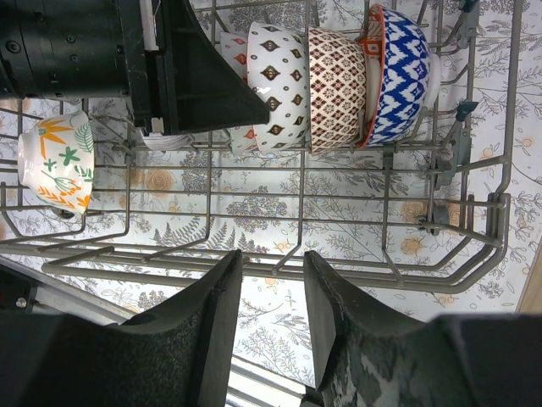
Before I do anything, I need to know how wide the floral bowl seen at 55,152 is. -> 8.0 cm.
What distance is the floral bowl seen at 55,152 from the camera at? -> 33.2 cm.
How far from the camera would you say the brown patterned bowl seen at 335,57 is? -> 25.7 cm.
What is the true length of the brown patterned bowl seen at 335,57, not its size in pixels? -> 9.2 cm.
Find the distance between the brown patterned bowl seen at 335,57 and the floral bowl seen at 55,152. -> 28.6 cm.
